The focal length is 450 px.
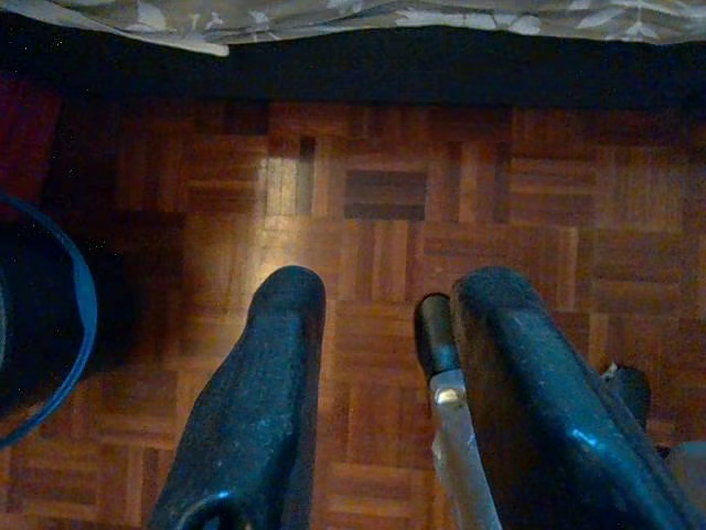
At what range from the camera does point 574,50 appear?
0.469 m

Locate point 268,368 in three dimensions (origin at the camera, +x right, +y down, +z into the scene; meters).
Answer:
(-0.012, 0.015, 0.063)

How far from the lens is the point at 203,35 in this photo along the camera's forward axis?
0.466 m

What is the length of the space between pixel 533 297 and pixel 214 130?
2.357 feet

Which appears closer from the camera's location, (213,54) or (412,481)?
(213,54)

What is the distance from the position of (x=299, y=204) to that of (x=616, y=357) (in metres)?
0.531

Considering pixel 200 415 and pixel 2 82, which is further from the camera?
pixel 2 82

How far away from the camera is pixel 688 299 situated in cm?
64.7

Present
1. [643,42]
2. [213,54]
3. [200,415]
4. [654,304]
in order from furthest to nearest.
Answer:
[654,304] → [213,54] → [643,42] → [200,415]

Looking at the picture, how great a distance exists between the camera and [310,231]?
0.697 m

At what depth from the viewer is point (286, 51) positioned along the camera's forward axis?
52.1 cm

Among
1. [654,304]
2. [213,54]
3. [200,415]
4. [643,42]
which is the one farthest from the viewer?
[654,304]

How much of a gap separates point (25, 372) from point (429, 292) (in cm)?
52.0

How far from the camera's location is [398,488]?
26.54 inches

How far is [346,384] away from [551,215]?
405 mm

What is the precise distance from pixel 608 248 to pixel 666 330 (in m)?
0.146

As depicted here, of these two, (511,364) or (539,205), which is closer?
(511,364)

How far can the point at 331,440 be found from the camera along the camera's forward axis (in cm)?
68.5

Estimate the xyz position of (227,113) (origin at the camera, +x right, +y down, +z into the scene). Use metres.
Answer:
(-0.204, -0.245, 0.714)

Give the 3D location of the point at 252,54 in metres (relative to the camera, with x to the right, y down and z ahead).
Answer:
(-0.123, -0.254, 0.532)

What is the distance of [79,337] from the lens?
56.6cm

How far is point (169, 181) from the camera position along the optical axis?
723 mm

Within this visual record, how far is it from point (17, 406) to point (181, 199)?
0.359 meters
